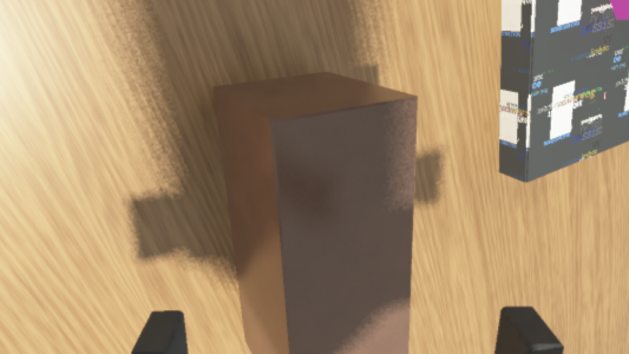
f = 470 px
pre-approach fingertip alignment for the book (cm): 14 to the right / 8 up
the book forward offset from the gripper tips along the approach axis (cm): 16
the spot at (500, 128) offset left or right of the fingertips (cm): 11 to the right
